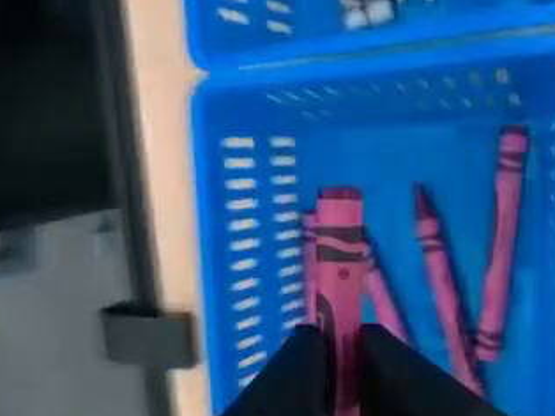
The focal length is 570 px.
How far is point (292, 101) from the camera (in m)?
0.18
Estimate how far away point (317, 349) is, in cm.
9.2
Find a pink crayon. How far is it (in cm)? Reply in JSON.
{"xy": [340, 243], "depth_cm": 9.8}
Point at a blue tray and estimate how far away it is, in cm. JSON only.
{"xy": [379, 123], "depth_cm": 20.3}
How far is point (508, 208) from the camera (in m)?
0.18
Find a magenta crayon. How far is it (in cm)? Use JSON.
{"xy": [513, 135], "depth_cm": 18.0}
